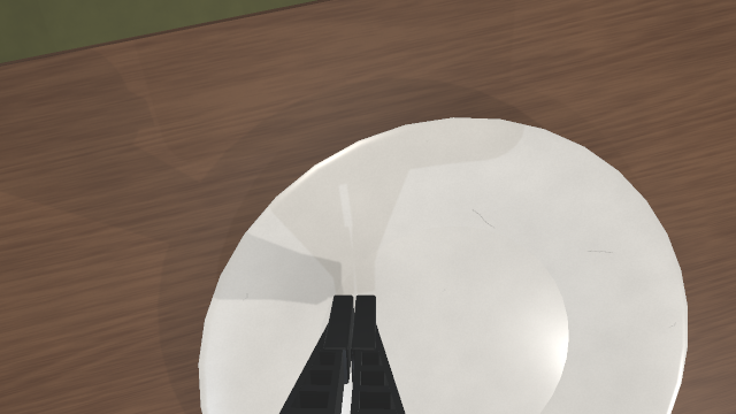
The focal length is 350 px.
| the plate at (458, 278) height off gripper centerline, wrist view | Up by 0.4 centimeters |
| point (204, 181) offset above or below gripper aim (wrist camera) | Up by 5.1 centimeters |
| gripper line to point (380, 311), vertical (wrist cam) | Down by 1.0 centimeters |
